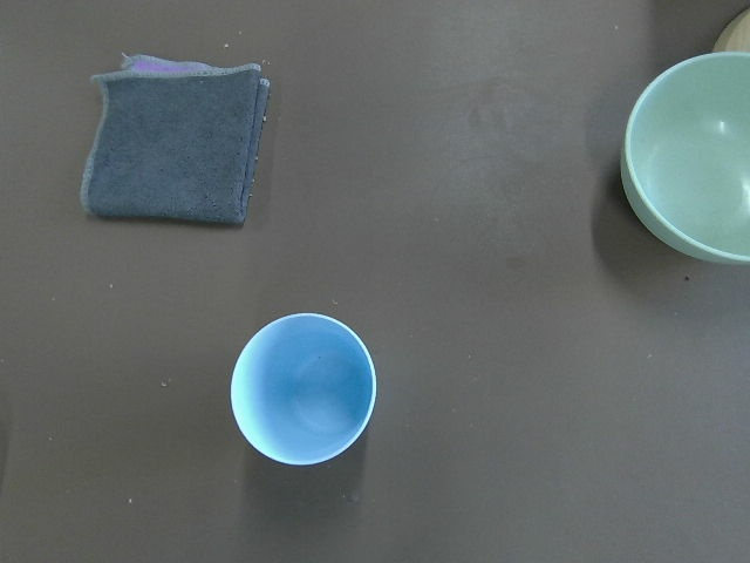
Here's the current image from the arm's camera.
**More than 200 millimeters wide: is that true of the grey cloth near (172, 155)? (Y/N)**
N

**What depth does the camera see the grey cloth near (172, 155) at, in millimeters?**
402 millimeters

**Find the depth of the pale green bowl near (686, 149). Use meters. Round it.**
0.36 meters

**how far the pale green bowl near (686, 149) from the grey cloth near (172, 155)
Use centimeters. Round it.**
36 centimeters

